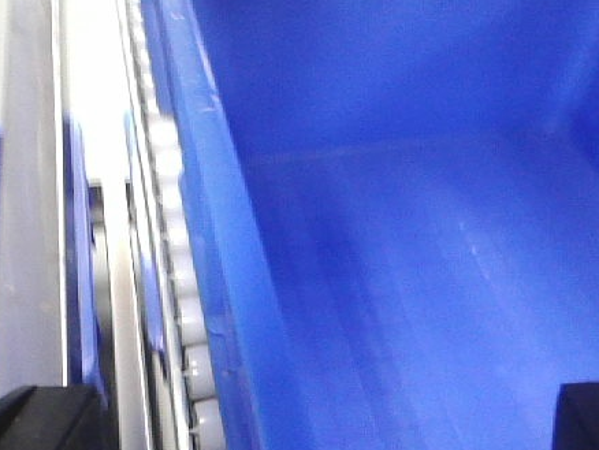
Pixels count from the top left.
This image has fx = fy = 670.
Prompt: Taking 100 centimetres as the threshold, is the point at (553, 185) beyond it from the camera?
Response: No

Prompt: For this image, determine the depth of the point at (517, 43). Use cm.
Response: 46.3 centimetres

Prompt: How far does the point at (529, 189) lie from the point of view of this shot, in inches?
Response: 19.1 inches

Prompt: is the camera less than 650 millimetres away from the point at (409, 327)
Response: Yes

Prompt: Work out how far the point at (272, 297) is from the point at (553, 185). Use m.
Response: 0.347 metres

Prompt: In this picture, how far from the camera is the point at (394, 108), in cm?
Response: 48.5 centimetres

